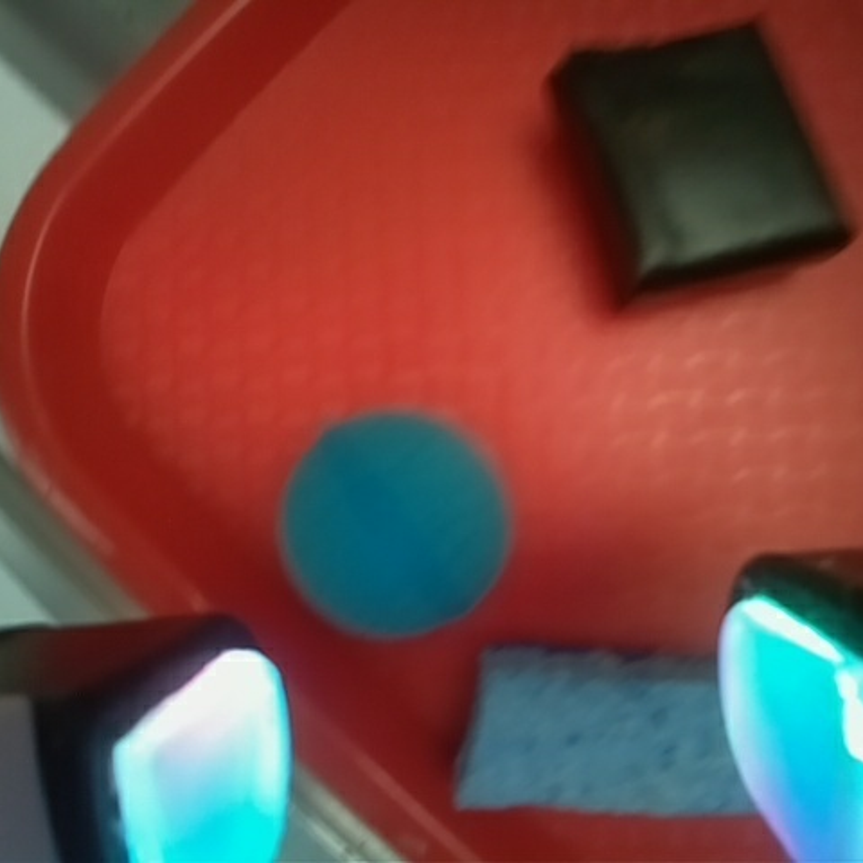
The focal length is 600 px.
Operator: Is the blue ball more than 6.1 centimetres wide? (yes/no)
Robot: No
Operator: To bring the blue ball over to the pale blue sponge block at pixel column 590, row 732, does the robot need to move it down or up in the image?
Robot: down
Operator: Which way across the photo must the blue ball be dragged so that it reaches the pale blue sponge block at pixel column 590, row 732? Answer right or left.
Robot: right
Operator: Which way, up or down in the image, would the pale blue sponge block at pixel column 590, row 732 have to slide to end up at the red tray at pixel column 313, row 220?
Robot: up
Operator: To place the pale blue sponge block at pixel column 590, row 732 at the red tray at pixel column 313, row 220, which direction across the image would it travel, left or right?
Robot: left
